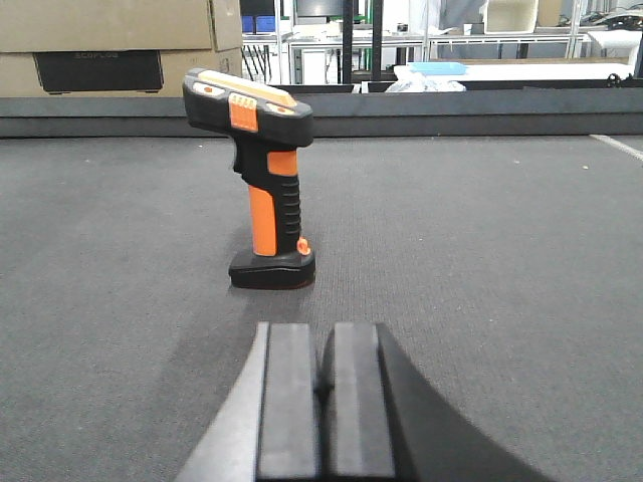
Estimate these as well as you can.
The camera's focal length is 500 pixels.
(1) What's the camera's distance to point [438, 344] in centimeters? Round it. Return JSON.
Solution: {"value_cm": 36}
(2) What is the distance between point [248, 317] and point [438, 344], measured point to point in centimeters? Round it. Return JSON.
Solution: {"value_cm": 15}
(3) What is the depth value of point [248, 317] in centimeters? Round it. Return JSON.
Solution: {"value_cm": 40}
